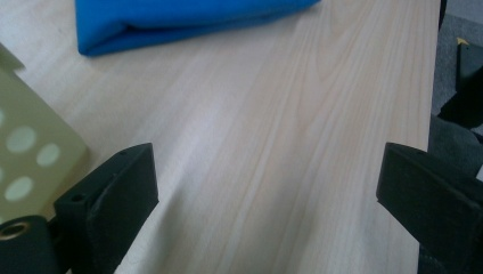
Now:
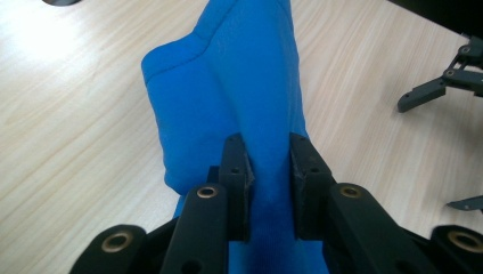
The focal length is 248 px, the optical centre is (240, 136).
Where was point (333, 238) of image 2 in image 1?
on the gripper
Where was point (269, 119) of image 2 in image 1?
out of view
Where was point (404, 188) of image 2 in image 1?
out of view
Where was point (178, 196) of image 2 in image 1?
out of view
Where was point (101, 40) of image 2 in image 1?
out of view
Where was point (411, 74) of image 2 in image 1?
out of view
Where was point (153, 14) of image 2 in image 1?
out of view
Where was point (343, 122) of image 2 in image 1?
out of view
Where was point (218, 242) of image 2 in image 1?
on the gripper
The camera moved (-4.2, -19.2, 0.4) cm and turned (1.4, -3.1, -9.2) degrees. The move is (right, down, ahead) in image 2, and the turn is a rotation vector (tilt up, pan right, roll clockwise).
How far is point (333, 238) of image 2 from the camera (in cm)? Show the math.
In image 1: it moves with the camera, so can't triangulate
Estimated depth ≈ 7.0 cm
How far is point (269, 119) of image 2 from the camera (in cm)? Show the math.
In image 1: out of view, so can't triangulate
Estimated depth ≈ 9.4 cm
